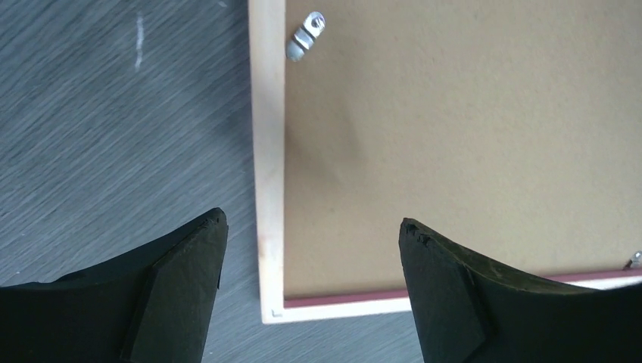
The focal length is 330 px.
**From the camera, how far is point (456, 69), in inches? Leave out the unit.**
7.1

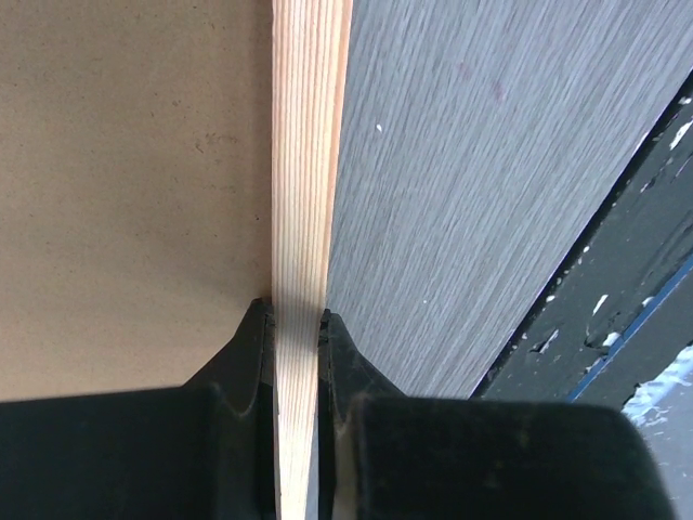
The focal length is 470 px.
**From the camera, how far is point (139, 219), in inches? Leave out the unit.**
6.4

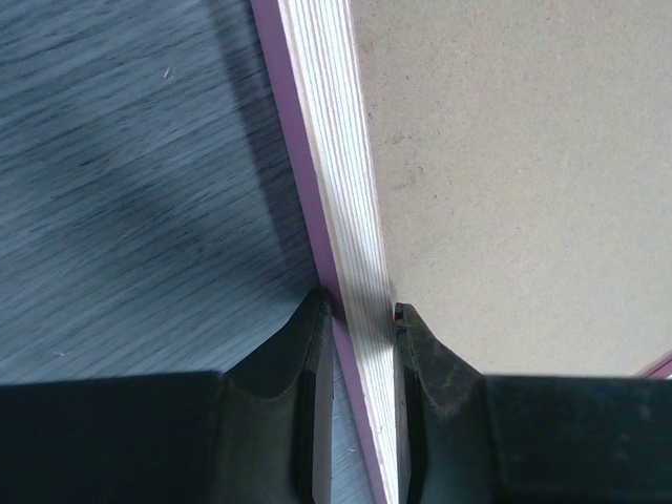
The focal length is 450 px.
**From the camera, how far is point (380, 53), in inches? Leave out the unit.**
4.7

